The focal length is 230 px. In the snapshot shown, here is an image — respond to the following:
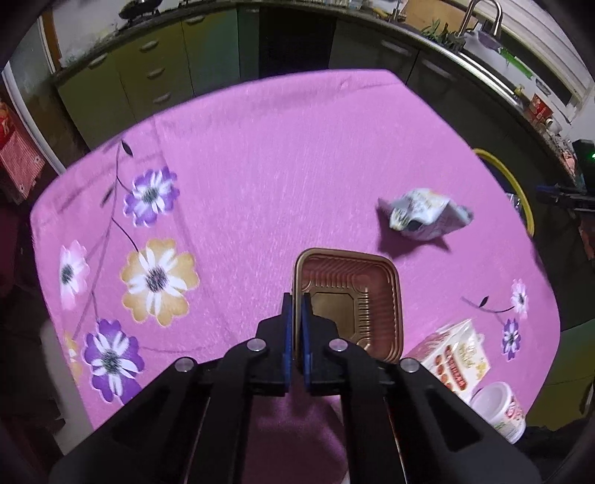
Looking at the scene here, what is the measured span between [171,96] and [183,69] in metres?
0.222

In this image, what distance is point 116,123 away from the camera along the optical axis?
1032mm

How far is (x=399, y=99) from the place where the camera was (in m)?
0.291

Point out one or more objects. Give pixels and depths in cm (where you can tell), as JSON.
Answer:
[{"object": "white cup", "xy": [500, 408]}, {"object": "red-and-white carton", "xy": [452, 359], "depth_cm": 11.4}, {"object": "crumpled white wrapper", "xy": [424, 214], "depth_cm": 15.4}, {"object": "purple flowered tablecloth", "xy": [242, 179], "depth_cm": 19.9}, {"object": "brown plastic tray", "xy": [357, 294], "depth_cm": 13.4}]

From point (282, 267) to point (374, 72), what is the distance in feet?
1.252

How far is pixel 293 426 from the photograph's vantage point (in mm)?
121

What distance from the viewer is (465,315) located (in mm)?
162

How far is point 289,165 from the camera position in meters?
0.210

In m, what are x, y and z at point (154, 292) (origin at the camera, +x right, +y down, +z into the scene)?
(-0.110, 0.037, 0.152)

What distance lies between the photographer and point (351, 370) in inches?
2.43

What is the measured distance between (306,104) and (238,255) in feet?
0.689

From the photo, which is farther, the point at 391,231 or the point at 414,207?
the point at 391,231

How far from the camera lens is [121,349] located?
12.8 cm

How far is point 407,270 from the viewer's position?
176 mm

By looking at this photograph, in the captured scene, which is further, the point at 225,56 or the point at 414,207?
the point at 225,56

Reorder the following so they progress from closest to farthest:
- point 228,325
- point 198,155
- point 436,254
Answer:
point 228,325
point 436,254
point 198,155

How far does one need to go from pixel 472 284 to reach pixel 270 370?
0.213m

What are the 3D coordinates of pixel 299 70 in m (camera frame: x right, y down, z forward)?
(0.023, -0.954, 0.996)
